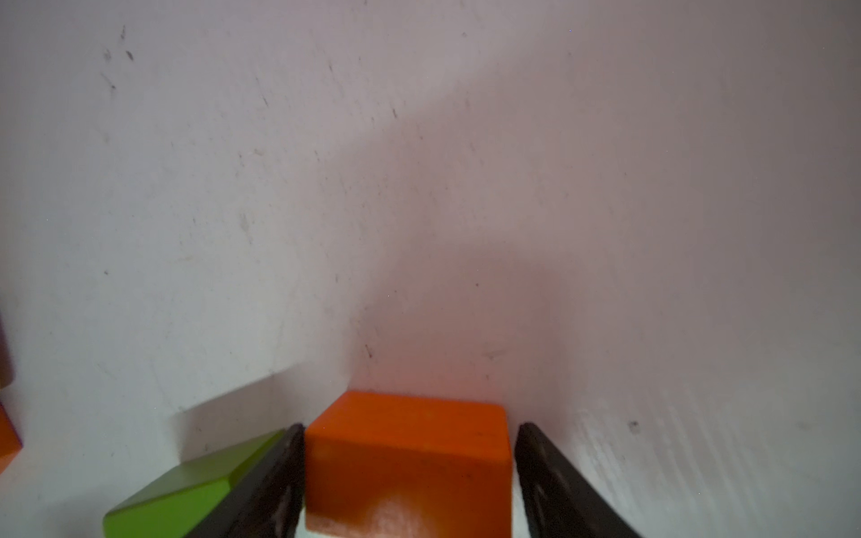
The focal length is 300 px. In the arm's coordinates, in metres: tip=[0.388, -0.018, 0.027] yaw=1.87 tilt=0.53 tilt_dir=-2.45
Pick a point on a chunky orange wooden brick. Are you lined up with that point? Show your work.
Chunky orange wooden brick: at (404, 447)
Going straight down, the gripper lands at: (419, 440)
Error right in the image: about -0.001 m
Error up in the image: about 0.004 m
Image right, in the arm's axes = (cos(yaw), sin(yaw)) = (cos(1.87), sin(1.87)) = (-0.295, 0.956)
Image up, in the arm's axes = (-sin(yaw), cos(yaw)) = (-0.956, -0.295)
Move = error right * image right + error up * image up = -0.001 * (-0.295, 0.956) + 0.004 * (-0.956, -0.295) = (-0.004, -0.002) m
New position = tip + move = (0.388, -0.018) + (-0.004, -0.002) = (0.384, -0.020) m
Length of the move = sqrt((-0.004)^2 + (-0.002)^2) = 0.004 m
Lined up (within 0.02 m)? 0.004 < 0.02, so yes
